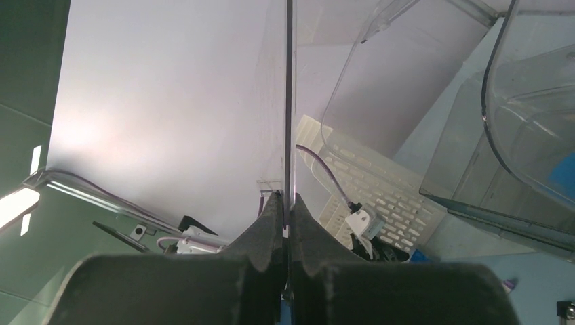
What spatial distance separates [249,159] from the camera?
913 millimetres

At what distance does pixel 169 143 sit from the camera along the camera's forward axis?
0.890m

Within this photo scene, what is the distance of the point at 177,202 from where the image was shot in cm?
99.0

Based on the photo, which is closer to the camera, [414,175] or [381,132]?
[414,175]

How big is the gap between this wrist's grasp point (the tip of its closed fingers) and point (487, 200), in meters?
0.374

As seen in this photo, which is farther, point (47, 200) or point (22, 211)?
point (47, 200)

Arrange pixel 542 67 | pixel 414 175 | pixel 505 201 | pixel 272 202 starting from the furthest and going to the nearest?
pixel 414 175
pixel 505 201
pixel 542 67
pixel 272 202

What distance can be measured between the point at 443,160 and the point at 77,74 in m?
0.919

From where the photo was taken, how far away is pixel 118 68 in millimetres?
788

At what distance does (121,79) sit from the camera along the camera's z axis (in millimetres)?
801

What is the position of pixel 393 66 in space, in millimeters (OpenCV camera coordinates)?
(277, -259, 778)

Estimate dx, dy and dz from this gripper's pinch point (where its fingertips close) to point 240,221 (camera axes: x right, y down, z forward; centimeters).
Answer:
(-17.2, 18.8, 87.6)

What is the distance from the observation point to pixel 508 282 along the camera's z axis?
384mm

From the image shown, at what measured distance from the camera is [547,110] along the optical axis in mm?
359

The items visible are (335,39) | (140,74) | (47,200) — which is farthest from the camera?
(47,200)

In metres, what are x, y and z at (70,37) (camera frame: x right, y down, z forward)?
(-0.569, -0.325, 0.750)

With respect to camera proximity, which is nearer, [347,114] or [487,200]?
[487,200]

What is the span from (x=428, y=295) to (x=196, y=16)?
832mm

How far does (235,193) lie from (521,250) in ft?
2.506

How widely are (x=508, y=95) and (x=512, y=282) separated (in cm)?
24.7

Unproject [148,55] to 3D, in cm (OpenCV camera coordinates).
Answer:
(-37.5, -28.6, 77.2)

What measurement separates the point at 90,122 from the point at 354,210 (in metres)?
0.823

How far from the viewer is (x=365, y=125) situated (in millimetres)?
859

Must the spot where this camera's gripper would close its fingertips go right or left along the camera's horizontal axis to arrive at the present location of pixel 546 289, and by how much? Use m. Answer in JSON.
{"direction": "right", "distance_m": 0.306}

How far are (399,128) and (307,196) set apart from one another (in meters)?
0.359

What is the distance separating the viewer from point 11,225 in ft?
2.502

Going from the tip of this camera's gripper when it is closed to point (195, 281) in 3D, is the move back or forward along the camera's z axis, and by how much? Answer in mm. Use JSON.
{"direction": "back", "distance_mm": 118}
